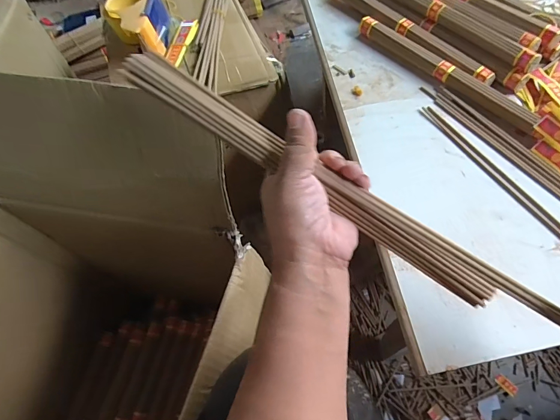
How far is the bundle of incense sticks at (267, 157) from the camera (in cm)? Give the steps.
Opposite edges: (127, 57), (493, 296)
Real size ≈ 32.7 cm
Apparent size = sqrt((493 - 127)^2 + (296 - 57)^2) = 437 px
Focal length ≈ 360 px
Distance = focal length * real size / apparent size = 360 * 32.7 / 437 = 26.9 cm
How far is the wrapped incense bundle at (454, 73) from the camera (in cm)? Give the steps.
Opposite edges: (359, 24), (534, 125)
Real size ≈ 28.2 cm
Apparent size = sqrt((534 - 359)^2 + (125 - 24)^2) = 202 px
Distance = focal length * real size / apparent size = 360 * 28.2 / 202 = 50.3 cm
